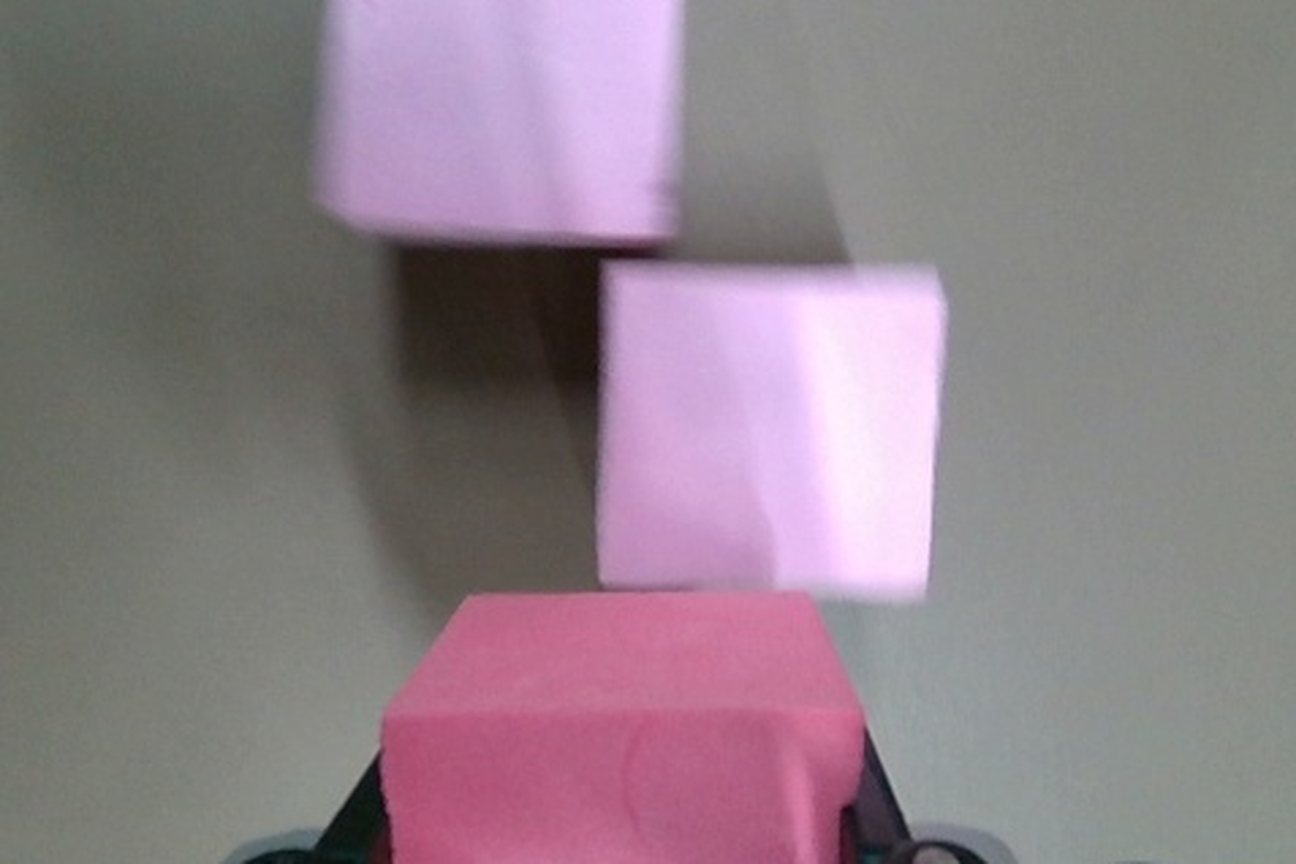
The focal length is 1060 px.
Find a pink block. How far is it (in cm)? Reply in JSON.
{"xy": [620, 772], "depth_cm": 12.0}
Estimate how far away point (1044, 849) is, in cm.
27.1
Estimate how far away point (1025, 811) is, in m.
0.27
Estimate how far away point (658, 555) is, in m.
0.19
